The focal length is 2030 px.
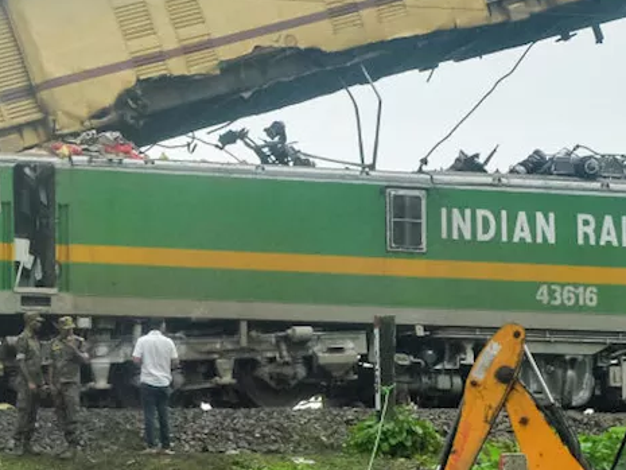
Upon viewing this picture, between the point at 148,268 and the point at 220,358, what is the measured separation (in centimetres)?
130

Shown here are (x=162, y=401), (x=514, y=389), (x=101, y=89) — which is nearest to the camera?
(x=514, y=389)

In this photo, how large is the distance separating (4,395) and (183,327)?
2117mm

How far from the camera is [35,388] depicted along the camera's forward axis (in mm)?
18552

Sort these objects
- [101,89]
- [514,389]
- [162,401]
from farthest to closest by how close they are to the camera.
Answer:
[101,89]
[162,401]
[514,389]

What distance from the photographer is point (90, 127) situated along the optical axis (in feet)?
74.5

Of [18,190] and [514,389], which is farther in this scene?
[18,190]

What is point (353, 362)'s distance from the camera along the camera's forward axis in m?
22.9

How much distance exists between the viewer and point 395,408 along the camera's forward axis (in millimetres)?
20375

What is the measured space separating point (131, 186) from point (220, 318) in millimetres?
1796

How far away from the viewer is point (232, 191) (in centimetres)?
2262

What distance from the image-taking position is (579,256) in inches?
964

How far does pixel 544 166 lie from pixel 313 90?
9.99ft

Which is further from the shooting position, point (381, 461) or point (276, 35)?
point (276, 35)

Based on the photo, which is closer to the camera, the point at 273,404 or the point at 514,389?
the point at 514,389

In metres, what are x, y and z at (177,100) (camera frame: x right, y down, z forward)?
(-1.55, -1.54, 23.17)

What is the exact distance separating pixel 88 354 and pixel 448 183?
4.94 metres

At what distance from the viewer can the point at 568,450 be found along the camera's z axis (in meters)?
14.8

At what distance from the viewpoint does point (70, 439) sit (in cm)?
1877

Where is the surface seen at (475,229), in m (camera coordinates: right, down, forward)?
(1.91, -0.06, 23.95)

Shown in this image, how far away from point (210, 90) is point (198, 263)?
223 centimetres

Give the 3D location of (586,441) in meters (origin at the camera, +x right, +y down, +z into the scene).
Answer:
(2.61, 1.97, 19.59)

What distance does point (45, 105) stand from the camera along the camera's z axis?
2248 centimetres
